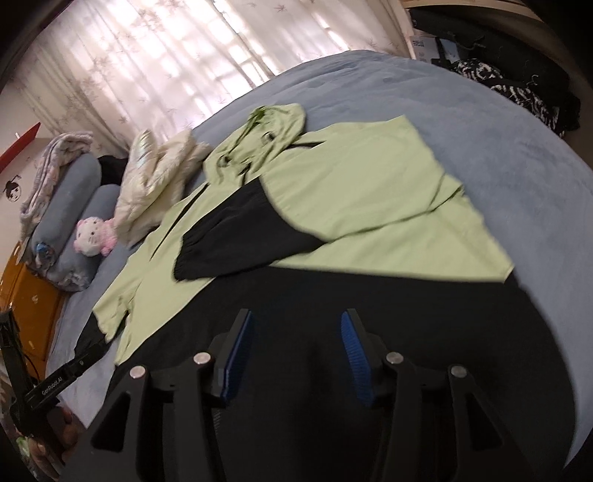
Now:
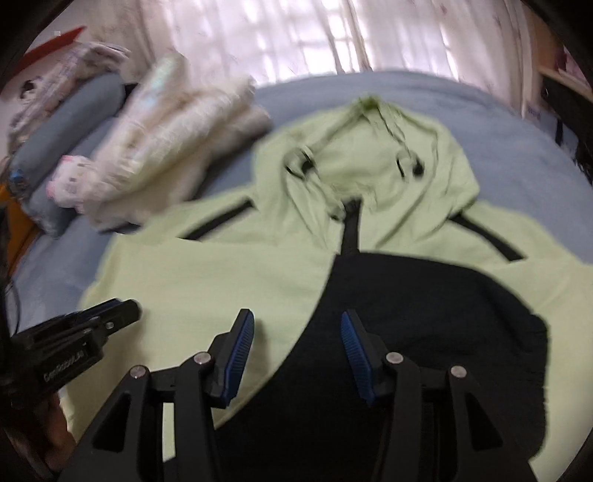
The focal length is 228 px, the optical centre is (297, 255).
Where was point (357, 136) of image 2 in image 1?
[250, 134]
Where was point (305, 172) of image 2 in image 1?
[227, 163]
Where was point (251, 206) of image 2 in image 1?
[208, 185]
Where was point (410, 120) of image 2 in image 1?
[280, 111]
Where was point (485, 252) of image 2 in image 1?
[297, 152]
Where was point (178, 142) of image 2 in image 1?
[167, 173]
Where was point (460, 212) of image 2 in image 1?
[291, 144]
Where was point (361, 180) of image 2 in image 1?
[251, 153]
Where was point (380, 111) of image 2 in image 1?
[265, 115]
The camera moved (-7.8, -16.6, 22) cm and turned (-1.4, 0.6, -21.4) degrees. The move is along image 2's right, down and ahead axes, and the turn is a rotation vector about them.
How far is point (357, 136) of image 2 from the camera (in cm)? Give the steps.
Same point in image 1: (250, 134)
Lens distortion: too large to triangulate
Depth by eye ~ 24.6 cm
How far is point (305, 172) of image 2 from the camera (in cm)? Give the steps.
Same point in image 1: (227, 163)
Lens distortion: too large to triangulate
Depth by eye ~ 20.8 cm
